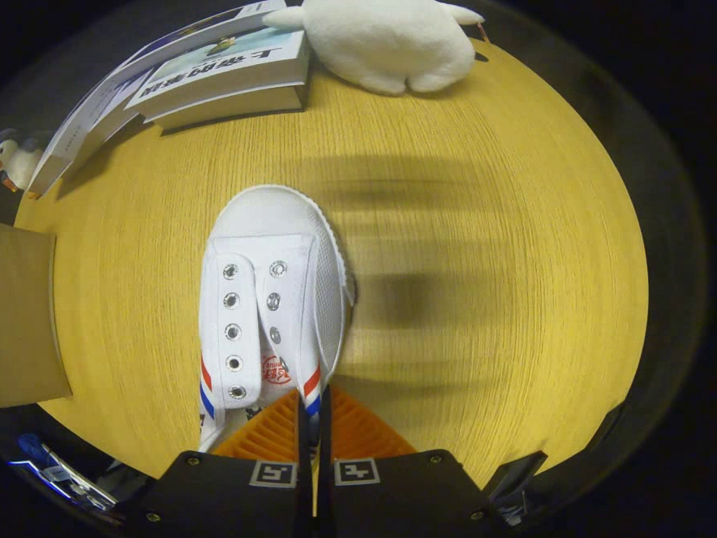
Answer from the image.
- Depth-wise, how much farther is the surface at <399, 238> than the surface at <268, 476>, in millimetres?
- 125 mm.
- Give me the depth of the surface at <387, 166>. (Unit: millimetres)
- 185 mm.
- Could you figure out which of the surface at <525, 174> and the surface at <296, 382> is farther away?
- The surface at <525, 174>.
- Need depth of the surface at <428, 192> from the camera. (Unit: millimetres)
- 182 mm.
- If I'm looking through this camera, how far away is the surface at <417, 165>, in millimetres?
- 185 mm.
